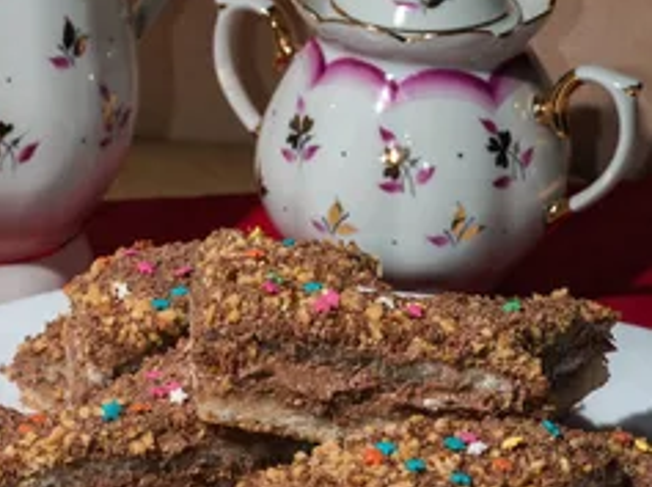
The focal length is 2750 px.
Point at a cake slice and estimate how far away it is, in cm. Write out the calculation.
Position in the image: (375, 342)
Opposite edges: (193, 326), (601, 364)
Apparent size = √((601 - 193)² + (364 - 326)²) = 410 px
Physical size ≈ 12.0 cm
Depth = focal length × physical size / apparent size = 2750 × 12.0 / 410 = 80.5 cm
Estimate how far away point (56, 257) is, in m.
0.998
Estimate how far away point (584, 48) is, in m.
1.130
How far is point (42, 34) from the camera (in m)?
0.942
